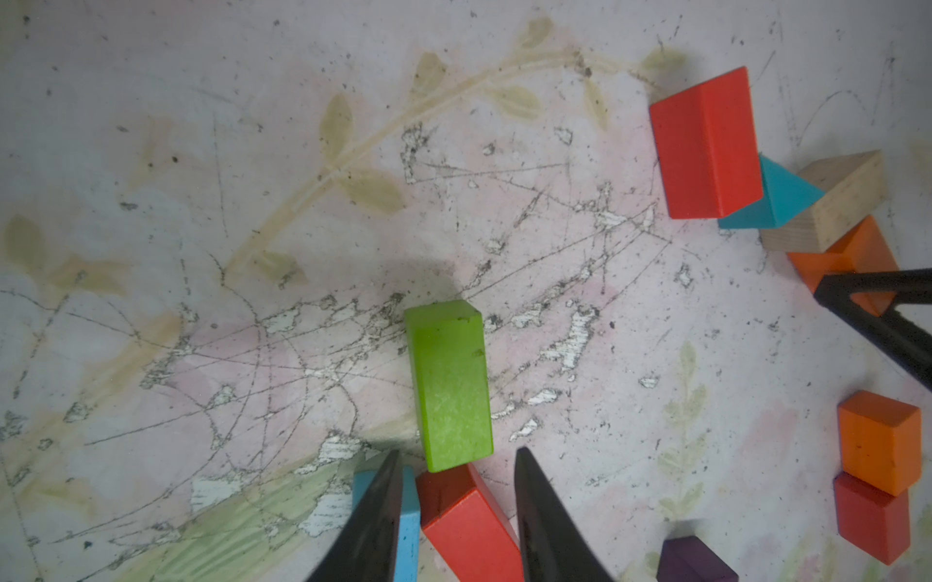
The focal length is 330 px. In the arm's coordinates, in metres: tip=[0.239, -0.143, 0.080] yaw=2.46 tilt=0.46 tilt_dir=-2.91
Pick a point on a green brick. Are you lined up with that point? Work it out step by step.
Green brick: pixel (444, 326)
Where the gripper would land: (432, 406)
Error right in the picture ≈ 0.005 m
Error up in the picture ≈ 0.031 m
Picture right, in the arm's axes = (cos(yaw), sin(yaw)) = (cos(2.46), sin(2.46)) = (-0.777, 0.630)
Picture up, in the arm's axes = (-sin(yaw), cos(yaw)) = (-0.630, -0.777)
Move = error right × picture right + error up × picture up = 0.005 × (-0.777, 0.630) + 0.031 × (-0.630, -0.777) = (-0.023, -0.021) m
Goal = tip + move = (0.239, -0.143) + (-0.023, -0.021) = (0.216, -0.164) m
Length of the move = √((-0.023)² + (-0.021)²) = 0.031 m
Lined up (within 0.02 m)? 0.031 ≥ 0.02, so no
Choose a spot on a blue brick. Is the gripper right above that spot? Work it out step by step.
Blue brick: pixel (791, 195)
Where the gripper would land: (432, 406)
Error right in the picture ≈ 0.190 m
Error up in the picture ≈ 0.085 m
Picture right, in the arm's axes = (cos(yaw), sin(yaw)) = (cos(2.46), sin(2.46)) = (-0.777, 0.630)
Picture up, in the arm's axes = (-sin(yaw), cos(yaw)) = (-0.630, -0.777)
Move = error right × picture right + error up × picture up = 0.190 × (-0.777, 0.630) + 0.085 × (-0.630, -0.777) = (-0.201, 0.054) m
Goal = tip + move = (0.239, -0.143) + (-0.201, 0.054) = (0.038, -0.089) m
Length of the move = √((-0.201)² + 0.054²) = 0.208 m
Lined up (within 0.02 m)? 0.208 ≥ 0.02, so no
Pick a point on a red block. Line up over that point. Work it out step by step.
Red block: pixel (704, 120)
Where the gripper would land: (432, 406)
Error right in the picture ≈ 0.129 m
Error up in the picture ≈ 0.115 m
Picture right, in the arm's axes = (cos(yaw), sin(yaw)) = (cos(2.46), sin(2.46)) = (-0.777, 0.630)
Picture up, in the arm's axes = (-sin(yaw), cos(yaw)) = (-0.630, -0.777)
Move = error right × picture right + error up × picture up = 0.129 × (-0.777, 0.630) + 0.115 × (-0.630, -0.777) = (-0.173, -0.008) m
Goal = tip + move = (0.239, -0.143) + (-0.173, -0.008) = (0.066, -0.151) m
Length of the move = √((-0.173)² + (-0.008)²) = 0.173 m
Lined up to begin with (within 0.02 m)? 0.173 ≥ 0.02, so no
